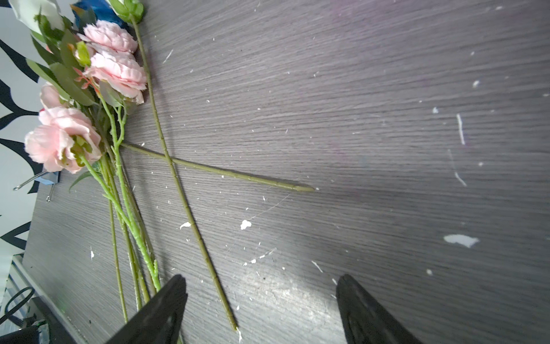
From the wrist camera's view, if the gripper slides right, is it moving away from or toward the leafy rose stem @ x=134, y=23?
away from
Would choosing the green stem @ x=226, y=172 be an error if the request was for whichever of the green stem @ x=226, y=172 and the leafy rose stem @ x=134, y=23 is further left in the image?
yes
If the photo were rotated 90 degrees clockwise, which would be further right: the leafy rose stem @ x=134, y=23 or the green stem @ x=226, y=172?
the leafy rose stem
